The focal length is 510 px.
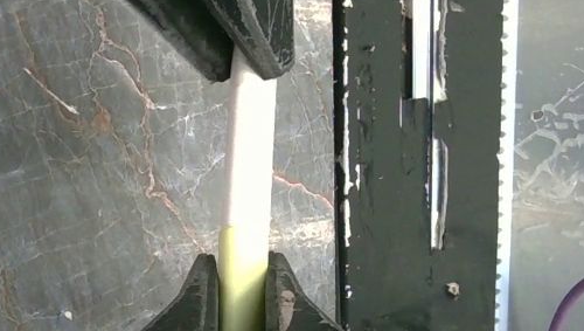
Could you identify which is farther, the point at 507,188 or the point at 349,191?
the point at 507,188

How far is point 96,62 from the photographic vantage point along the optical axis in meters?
0.261

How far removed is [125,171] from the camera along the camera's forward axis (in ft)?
0.880

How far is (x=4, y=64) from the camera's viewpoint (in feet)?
0.802

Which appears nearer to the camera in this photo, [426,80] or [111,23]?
[111,23]

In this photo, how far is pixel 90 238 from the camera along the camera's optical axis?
10.37 inches

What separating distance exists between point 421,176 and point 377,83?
2.60 inches

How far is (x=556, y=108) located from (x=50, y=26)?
0.328 meters

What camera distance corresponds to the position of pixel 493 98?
1.144ft

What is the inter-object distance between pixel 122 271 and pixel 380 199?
6.44 inches

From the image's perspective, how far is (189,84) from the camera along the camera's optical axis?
27.9 cm

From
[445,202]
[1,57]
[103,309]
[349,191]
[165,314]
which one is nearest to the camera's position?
[165,314]

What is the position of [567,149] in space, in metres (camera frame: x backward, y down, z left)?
(-0.374, -0.011, -0.194)

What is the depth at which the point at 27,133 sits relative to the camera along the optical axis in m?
0.250

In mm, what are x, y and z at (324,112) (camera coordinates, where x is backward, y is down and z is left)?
(-309, -31, -19)

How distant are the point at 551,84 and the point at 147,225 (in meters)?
0.287

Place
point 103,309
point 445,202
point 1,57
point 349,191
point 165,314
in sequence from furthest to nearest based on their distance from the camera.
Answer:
point 445,202 > point 349,191 > point 103,309 > point 1,57 > point 165,314

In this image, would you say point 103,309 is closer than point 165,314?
No

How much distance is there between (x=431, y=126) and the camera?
1.094 feet

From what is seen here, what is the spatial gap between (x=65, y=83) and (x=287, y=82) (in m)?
0.122

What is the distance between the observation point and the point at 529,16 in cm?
35.5

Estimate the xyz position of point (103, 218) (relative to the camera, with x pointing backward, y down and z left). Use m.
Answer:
(-0.265, 0.029, 0.103)

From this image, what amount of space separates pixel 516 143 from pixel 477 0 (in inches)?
3.87
